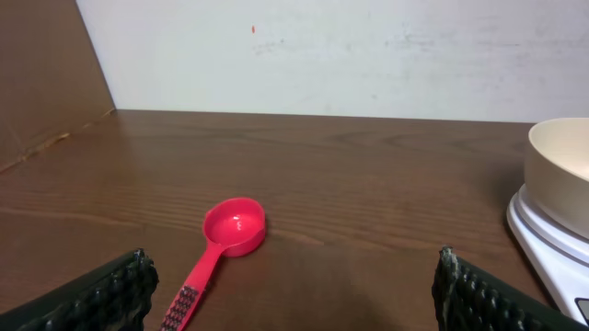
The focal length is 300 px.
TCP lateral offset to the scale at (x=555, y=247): 23.7 centimeters to the right
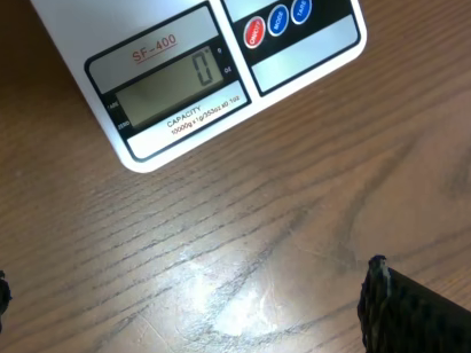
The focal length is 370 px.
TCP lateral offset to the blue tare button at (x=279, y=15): 4.8 centimeters to the right
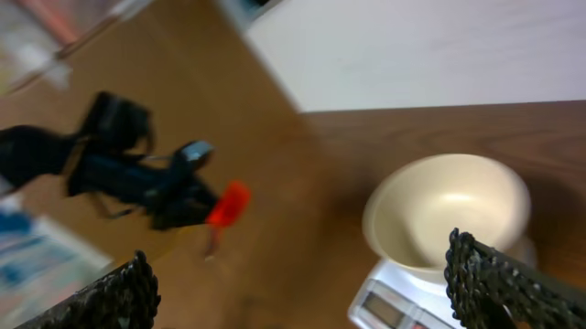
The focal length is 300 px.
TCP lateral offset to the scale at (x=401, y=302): 13.6 centimeters to the right
